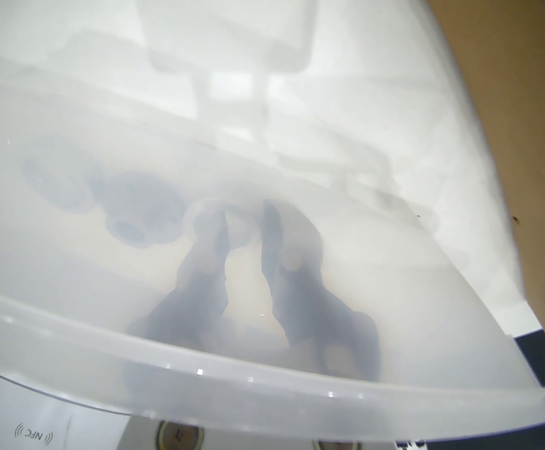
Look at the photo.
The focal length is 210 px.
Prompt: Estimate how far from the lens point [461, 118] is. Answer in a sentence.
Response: Its depth is about 0.082 metres.

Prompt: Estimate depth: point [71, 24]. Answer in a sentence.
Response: The depth is 0.076 metres.

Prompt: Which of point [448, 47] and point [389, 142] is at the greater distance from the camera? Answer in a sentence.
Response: I'd go with point [389, 142].

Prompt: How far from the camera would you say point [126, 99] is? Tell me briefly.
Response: 0.097 metres, roughly.

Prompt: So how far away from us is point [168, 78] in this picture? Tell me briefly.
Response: 0.089 metres, roughly.

